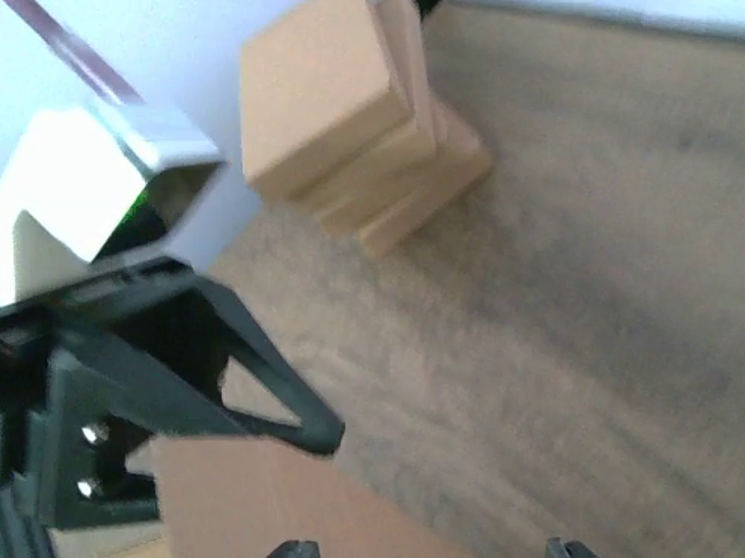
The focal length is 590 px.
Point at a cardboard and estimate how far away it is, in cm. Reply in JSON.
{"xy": [323, 91], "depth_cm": 44.2}
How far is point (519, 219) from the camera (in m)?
0.473
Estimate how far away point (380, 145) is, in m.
0.438
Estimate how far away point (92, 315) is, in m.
0.179
